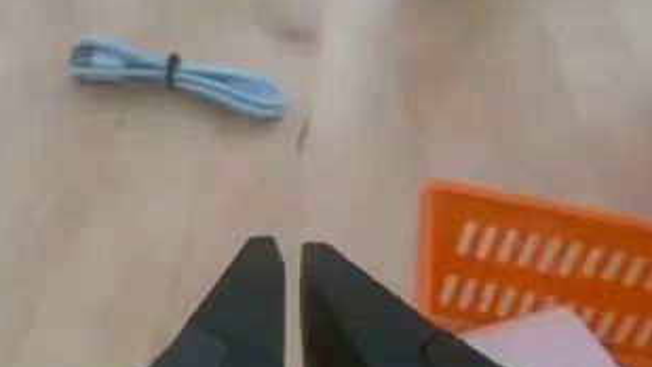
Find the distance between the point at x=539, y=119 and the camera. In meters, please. 0.376 m
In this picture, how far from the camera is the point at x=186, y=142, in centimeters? 32.3 cm
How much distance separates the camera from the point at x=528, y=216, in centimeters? 23.8 cm
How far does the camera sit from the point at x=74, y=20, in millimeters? 389 mm
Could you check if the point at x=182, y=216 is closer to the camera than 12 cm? no
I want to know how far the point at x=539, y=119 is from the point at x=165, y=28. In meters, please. 0.214 m
